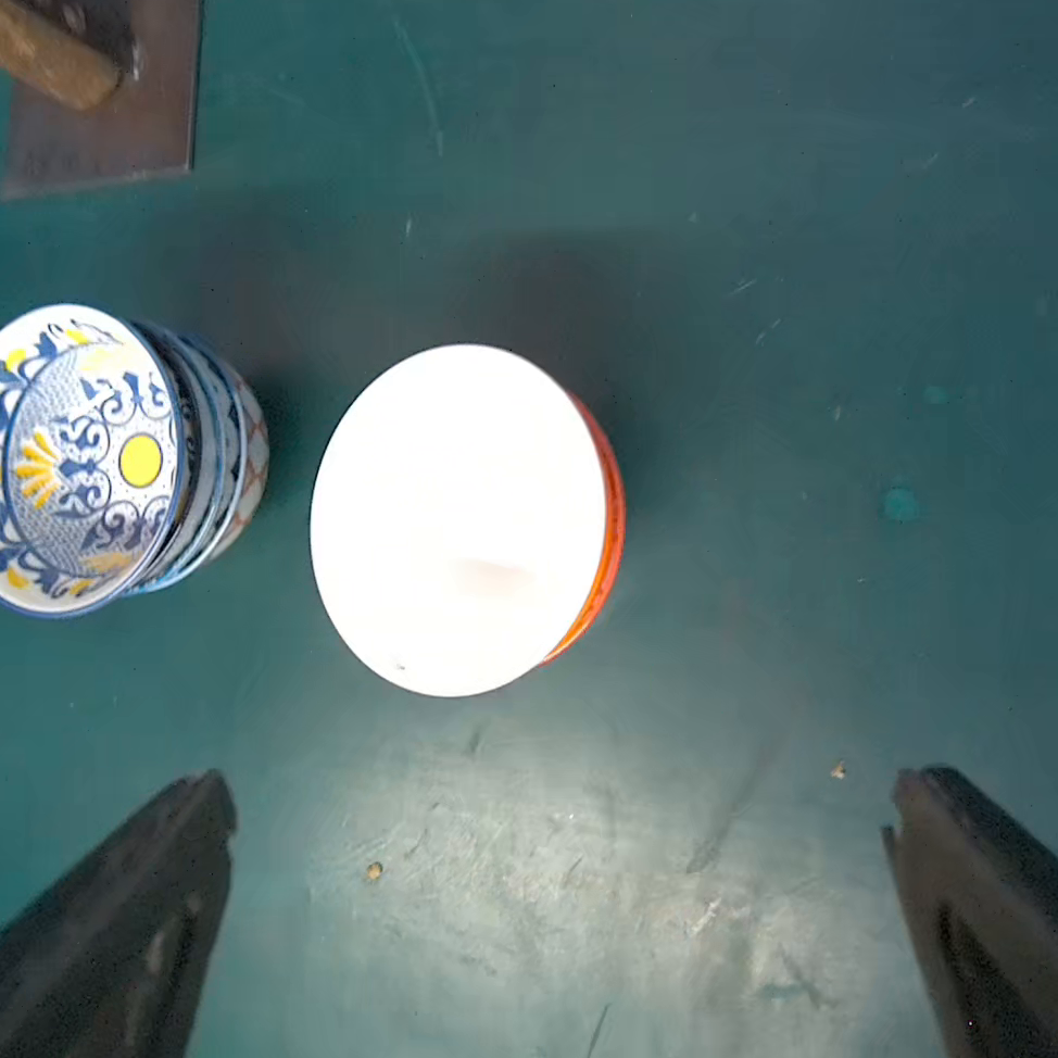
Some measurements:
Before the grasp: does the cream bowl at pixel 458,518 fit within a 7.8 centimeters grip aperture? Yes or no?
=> no
